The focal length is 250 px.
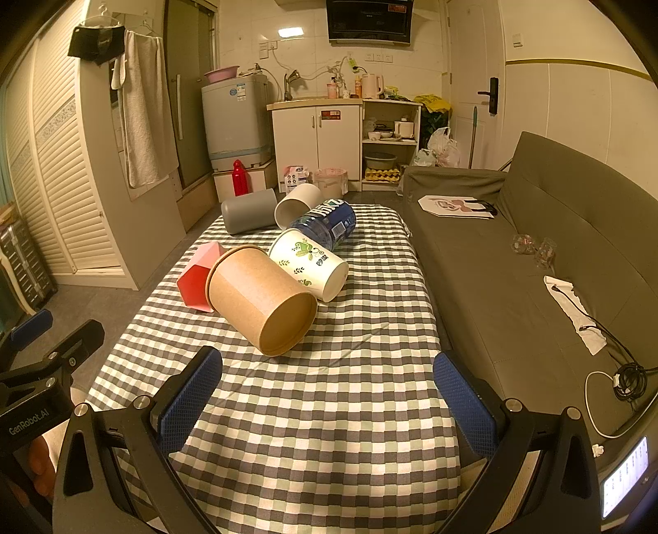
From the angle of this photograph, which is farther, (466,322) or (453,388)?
(466,322)

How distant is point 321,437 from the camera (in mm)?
172

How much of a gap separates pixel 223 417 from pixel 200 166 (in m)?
2.079

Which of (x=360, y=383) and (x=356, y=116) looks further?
(x=356, y=116)

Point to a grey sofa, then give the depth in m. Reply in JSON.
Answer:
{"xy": [535, 247], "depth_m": 0.695}

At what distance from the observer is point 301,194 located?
42.5 centimetres

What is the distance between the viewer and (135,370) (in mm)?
212

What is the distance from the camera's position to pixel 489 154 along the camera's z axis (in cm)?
124.9

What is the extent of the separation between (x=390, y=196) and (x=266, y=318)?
1970 mm

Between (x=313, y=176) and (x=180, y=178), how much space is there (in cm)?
105.9

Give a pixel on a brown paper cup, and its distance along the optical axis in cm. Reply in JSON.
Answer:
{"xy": [261, 298], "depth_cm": 20.6}

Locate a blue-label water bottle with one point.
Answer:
(327, 224)

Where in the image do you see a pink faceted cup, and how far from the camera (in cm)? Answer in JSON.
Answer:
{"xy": [198, 275], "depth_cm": 26.3}

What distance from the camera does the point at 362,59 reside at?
5.329 ft

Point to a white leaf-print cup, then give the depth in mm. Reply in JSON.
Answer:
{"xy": [309, 263], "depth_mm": 273}

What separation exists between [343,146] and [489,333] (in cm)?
178.5

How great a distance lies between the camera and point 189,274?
0.258 metres

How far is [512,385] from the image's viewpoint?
0.369 m

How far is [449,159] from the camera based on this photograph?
5.588 ft

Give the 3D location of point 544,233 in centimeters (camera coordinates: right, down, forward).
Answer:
(79.9, -15.6, 67.4)

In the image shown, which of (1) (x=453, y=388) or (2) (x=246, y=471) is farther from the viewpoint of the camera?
(2) (x=246, y=471)

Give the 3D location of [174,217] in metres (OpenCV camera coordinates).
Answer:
(-1.023, -0.388, 1.433)
